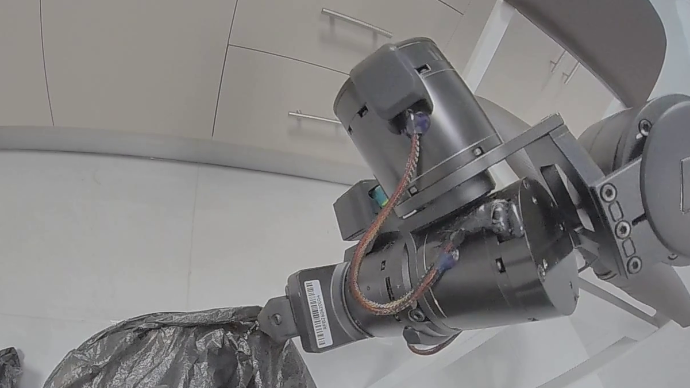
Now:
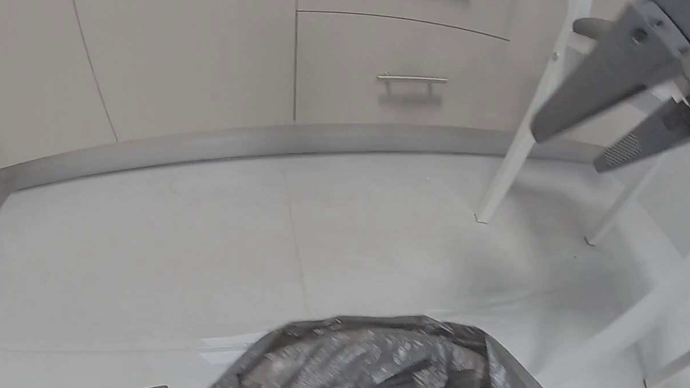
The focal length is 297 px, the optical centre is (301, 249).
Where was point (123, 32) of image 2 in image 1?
[77, 32]
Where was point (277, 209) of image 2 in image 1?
[182, 212]
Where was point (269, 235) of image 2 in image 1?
[169, 235]
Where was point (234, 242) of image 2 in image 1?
[138, 236]
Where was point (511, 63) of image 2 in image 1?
hidden
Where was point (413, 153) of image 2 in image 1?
[319, 181]
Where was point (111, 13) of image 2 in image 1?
[70, 13]
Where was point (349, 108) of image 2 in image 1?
[262, 135]
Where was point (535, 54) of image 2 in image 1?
hidden
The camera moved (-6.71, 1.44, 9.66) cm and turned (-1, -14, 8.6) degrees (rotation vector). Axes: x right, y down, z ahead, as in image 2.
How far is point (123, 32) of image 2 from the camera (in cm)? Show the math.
In image 1: (77, 32)
Lens distortion: too large to triangulate
Estimated depth ≈ 38.9 cm
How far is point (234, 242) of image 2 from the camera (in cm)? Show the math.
In image 1: (138, 236)
Lens distortion: too large to triangulate
Estimated depth ≈ 52.5 cm
